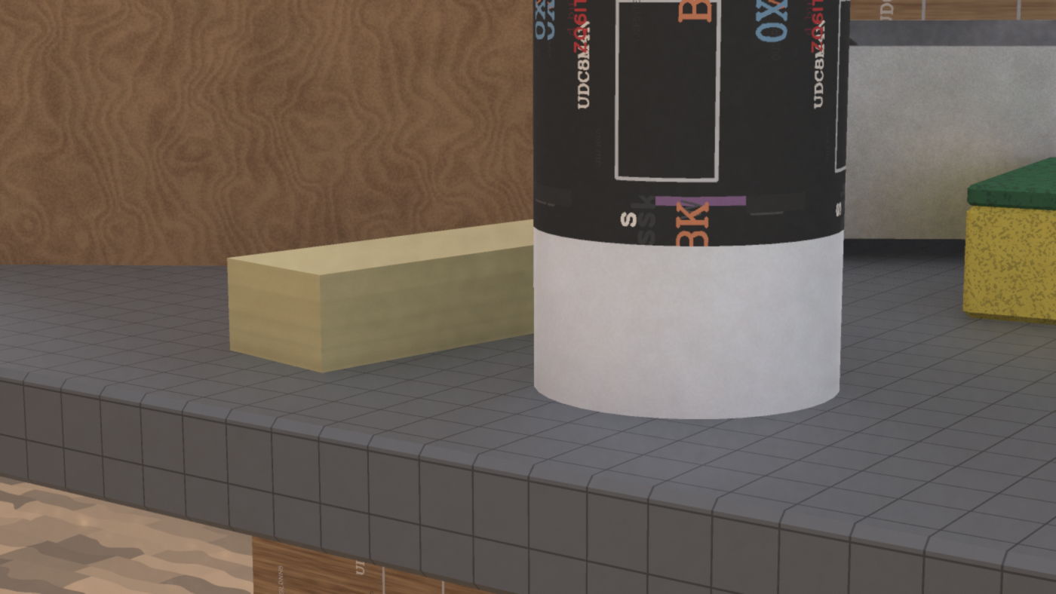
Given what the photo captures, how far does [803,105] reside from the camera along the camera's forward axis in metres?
0.407

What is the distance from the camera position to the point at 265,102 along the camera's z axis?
2.061 feet

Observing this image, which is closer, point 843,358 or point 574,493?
point 574,493

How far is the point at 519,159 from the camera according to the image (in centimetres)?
62.6

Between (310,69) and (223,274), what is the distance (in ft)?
0.254

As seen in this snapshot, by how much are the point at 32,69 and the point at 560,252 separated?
0.286 meters

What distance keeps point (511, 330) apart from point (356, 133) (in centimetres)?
14.9

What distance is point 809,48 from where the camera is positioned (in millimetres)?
406

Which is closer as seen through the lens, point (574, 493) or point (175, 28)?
point (574, 493)

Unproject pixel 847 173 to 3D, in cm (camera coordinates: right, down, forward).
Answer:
(11.3, -4.4, 63.5)

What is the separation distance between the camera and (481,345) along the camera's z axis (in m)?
0.496

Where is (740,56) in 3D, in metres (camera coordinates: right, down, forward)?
(0.047, -0.053, 0.398)

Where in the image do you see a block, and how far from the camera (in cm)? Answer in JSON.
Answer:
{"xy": [383, 296], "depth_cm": 47.3}

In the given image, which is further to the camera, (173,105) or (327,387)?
(173,105)

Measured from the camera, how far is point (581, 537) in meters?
0.366

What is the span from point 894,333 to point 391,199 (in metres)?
0.198

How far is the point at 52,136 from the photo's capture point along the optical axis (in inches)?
25.00

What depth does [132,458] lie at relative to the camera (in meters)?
0.443
